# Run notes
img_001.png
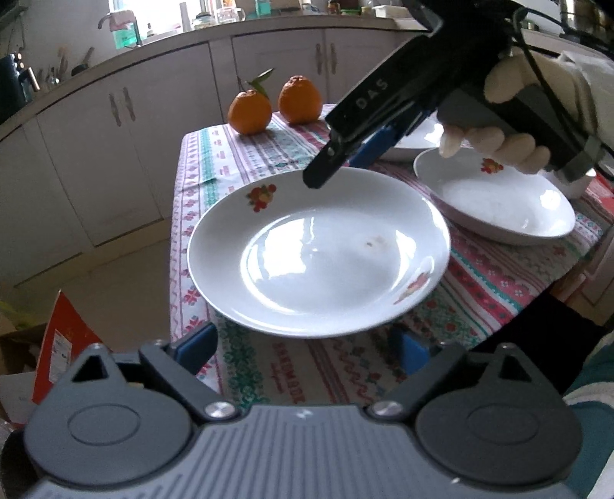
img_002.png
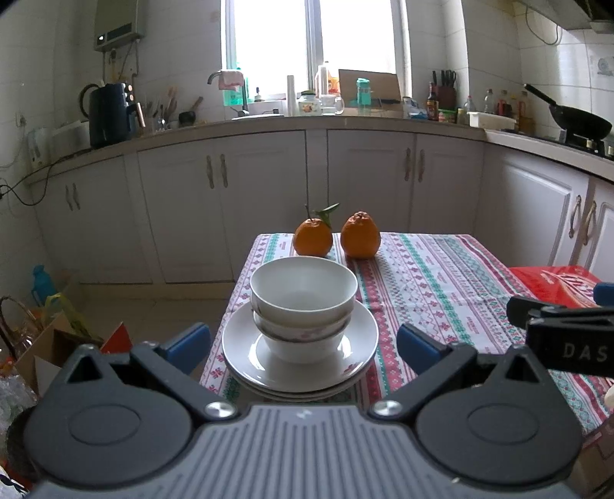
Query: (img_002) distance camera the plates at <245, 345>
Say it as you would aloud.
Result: Thirty-three centimetres
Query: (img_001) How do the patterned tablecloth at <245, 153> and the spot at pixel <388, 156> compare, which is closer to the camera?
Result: The spot at pixel <388, 156>
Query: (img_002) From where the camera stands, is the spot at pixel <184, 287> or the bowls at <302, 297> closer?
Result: The bowls at <302, 297>
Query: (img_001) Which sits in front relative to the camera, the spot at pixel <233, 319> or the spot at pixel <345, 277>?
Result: The spot at pixel <233, 319>
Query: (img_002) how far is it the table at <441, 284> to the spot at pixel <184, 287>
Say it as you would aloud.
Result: One hundred twenty-five centimetres
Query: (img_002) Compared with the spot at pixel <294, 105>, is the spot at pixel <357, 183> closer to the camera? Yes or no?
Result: Yes
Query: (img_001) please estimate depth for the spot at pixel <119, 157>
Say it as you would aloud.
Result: Ninety-one centimetres
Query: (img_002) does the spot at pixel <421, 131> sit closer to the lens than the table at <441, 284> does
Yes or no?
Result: No
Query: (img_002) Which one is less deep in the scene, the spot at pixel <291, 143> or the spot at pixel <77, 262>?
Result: The spot at pixel <291, 143>
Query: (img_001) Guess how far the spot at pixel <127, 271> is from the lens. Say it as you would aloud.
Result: One hundred nine centimetres
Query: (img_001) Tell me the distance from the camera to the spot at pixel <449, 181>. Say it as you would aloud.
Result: Twenty-eight centimetres
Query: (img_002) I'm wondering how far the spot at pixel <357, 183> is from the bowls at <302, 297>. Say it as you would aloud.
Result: Ninety-four centimetres
